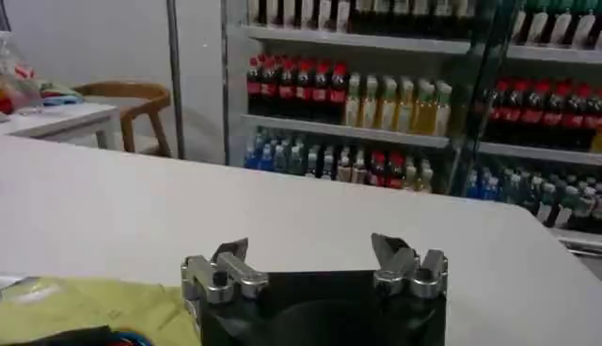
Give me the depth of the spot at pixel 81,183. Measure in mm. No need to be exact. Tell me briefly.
Looking through the camera, the spot at pixel 81,183 is about 551mm away.

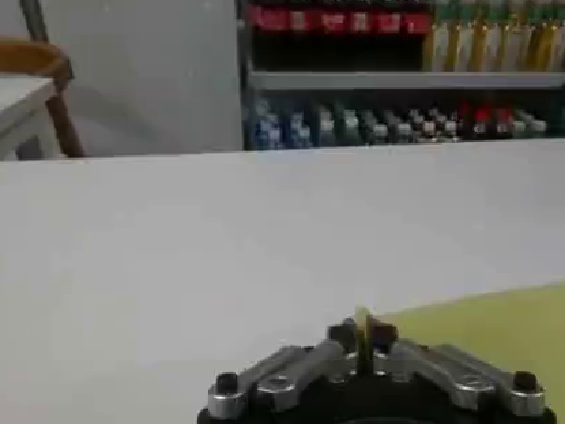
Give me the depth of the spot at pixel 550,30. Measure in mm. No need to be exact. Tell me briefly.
Looking through the camera, the spot at pixel 550,30 is about 1162mm away.

